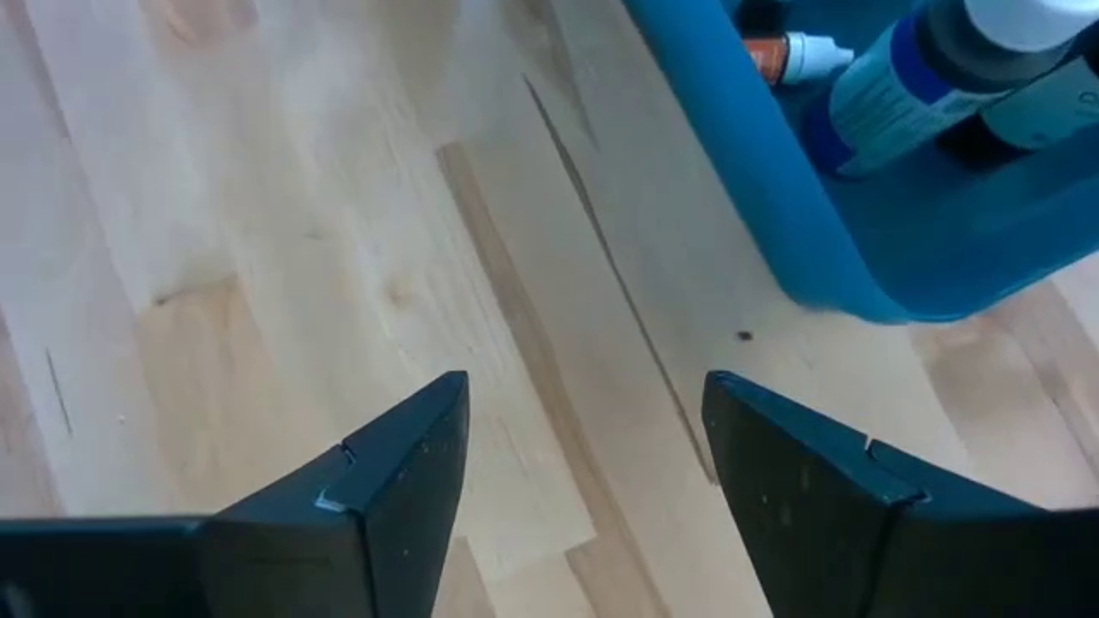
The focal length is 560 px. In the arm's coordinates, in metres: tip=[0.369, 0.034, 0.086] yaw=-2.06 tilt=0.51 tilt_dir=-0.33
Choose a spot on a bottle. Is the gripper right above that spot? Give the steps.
Bottle: pixel (795, 57)
Where the gripper would land: (601, 396)
Error right in the image ~ 0.073 m
Error up in the image ~ 0.124 m
Image right, in the arm's axes = (cos(yaw), sin(yaw)) = (cos(-2.06), sin(-2.06)) = (-0.470, -0.883)
Image up, in the arm's axes = (-sin(yaw), cos(yaw)) = (0.883, -0.470)
Move = error right * image right + error up * image up = 0.073 * (-0.470, -0.883) + 0.124 * (0.883, -0.470) = (0.075, -0.123) m
Goal = tip + move = (0.369, 0.034) + (0.075, -0.123) = (0.444, -0.089) m
Length of the move = sqrt(0.075**2 + (-0.123)**2) = 0.144 m
Lined up (within 0.02 m)? 0.144 >= 0.02, so no
